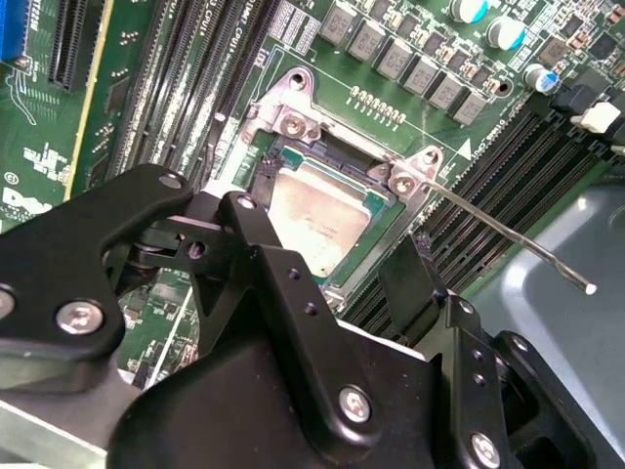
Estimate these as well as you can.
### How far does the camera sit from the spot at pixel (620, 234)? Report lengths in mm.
139 millimeters

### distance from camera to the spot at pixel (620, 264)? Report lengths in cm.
13.5 centimeters

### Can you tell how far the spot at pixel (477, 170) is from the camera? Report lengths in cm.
14.7 centimeters

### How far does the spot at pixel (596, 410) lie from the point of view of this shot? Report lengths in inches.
4.8 inches

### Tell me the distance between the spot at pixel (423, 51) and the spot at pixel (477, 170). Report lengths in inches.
2.0 inches

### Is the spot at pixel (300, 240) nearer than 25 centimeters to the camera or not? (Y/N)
Y

